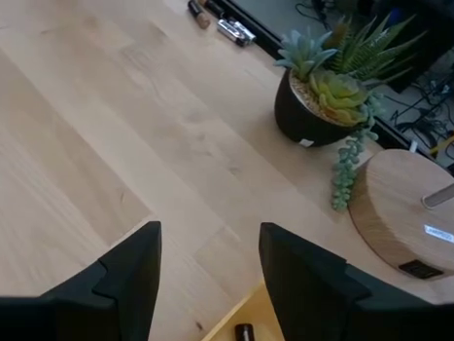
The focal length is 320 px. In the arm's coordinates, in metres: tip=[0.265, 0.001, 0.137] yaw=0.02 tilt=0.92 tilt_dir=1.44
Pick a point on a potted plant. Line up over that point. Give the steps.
Potted plant: pixel (341, 63)
Going straight down, the gripper lands at: (156, 304)
Gap right in the picture ~ 0.173 m
Gap up in the picture ~ 0.227 m
Picture right, in the arm's axes = (cos(yaw), sin(yaw)) = (cos(0.02), sin(0.02)) = (1.000, 0.020)
Picture up, in the arm's axes = (-sin(yaw), cos(yaw)) = (-0.020, 1.000)
Move = gap right * picture right + gap up * picture up = 0.173 * (1.000, 0.020) + 0.227 * (-0.020, 1.000) = (0.168, 0.230) m
New position = tip + move = (0.265, 0.001) + (0.168, 0.230) = (0.433, 0.231) m
Distance to move = sqrt(0.168**2 + 0.230**2) = 0.285 m
Already lined up (within 0.02 m)? 0.285 >= 0.02, so no
